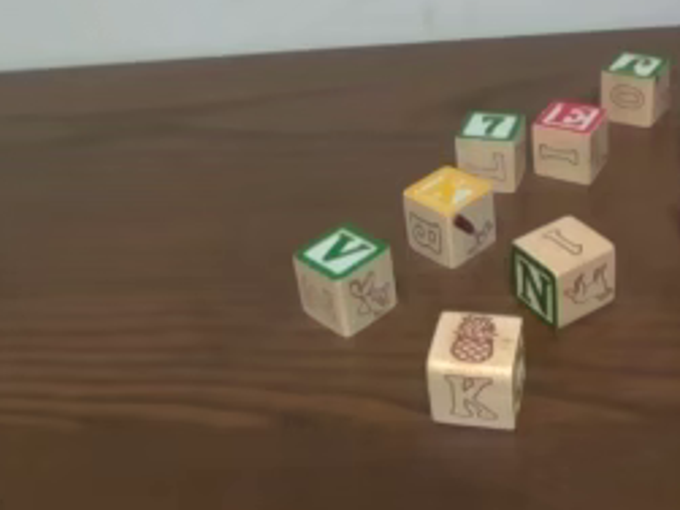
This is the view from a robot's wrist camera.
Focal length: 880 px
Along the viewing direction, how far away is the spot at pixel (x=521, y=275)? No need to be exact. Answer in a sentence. The spot at pixel (x=521, y=275) appears at a camera distance of 36 cm.
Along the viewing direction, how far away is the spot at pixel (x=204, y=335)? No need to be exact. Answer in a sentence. The spot at pixel (x=204, y=335) appears at a camera distance of 39 cm.
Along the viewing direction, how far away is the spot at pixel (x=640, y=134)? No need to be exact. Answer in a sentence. The spot at pixel (x=640, y=134) appears at a camera distance of 47 cm.
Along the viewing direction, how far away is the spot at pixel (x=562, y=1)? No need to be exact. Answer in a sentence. The spot at pixel (x=562, y=1) appears at a camera distance of 58 cm.
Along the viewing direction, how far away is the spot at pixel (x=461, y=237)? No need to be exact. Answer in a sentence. The spot at pixel (x=461, y=237) appears at a camera distance of 39 cm.
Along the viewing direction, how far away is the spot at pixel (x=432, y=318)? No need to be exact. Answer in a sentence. The spot at pixel (x=432, y=318) appears at a camera distance of 37 cm.
